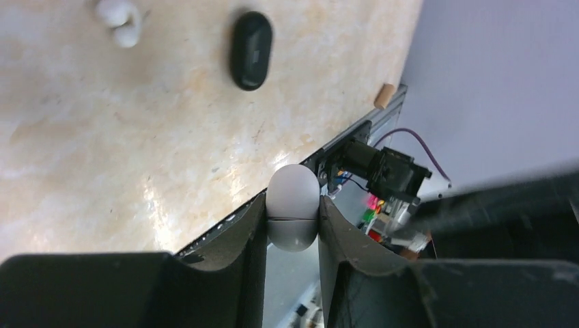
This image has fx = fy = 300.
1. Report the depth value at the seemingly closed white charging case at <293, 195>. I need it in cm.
12.3 centimeters.
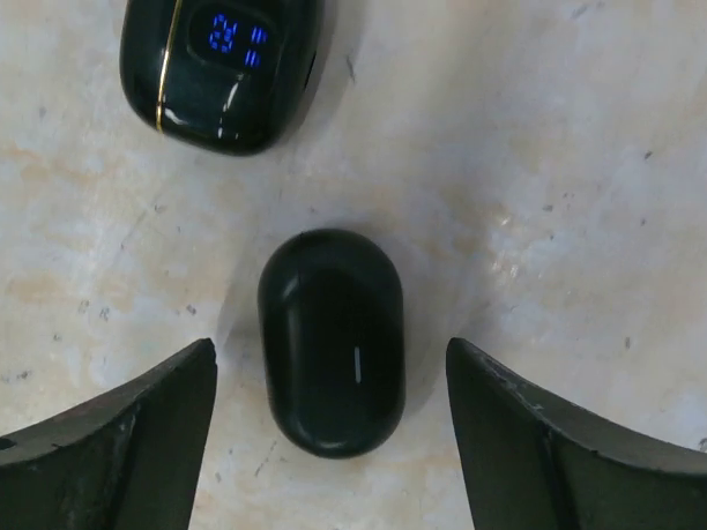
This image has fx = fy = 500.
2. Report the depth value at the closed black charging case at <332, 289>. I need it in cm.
12.7 centimeters.
